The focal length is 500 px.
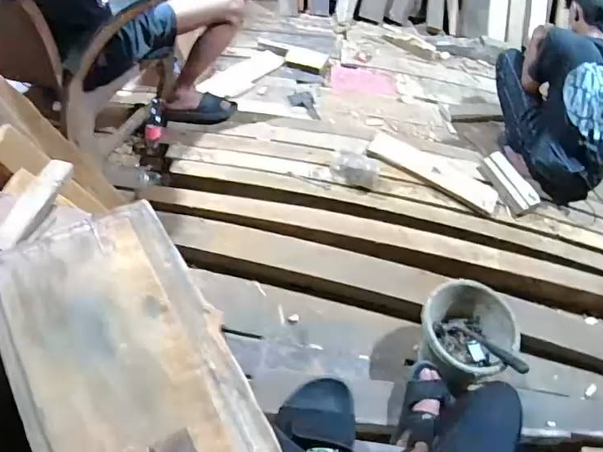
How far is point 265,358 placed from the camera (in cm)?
140.6

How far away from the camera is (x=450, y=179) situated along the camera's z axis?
71.76 inches

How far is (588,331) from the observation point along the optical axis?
5.190 feet

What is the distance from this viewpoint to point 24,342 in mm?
549

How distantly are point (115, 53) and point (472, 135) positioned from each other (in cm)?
167.1

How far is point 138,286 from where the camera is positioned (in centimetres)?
63.0

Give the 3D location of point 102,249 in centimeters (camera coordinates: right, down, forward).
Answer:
(-27.5, 2.9, 65.3)

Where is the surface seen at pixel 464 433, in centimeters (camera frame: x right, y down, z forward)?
(23.7, 26.5, 61.7)

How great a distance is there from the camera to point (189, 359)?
1.954 feet

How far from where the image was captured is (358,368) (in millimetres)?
1427

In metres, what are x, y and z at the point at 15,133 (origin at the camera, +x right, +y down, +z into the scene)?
(-0.677, -0.251, 1.063)

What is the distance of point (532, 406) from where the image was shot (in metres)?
1.380

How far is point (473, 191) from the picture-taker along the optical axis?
1.806 metres
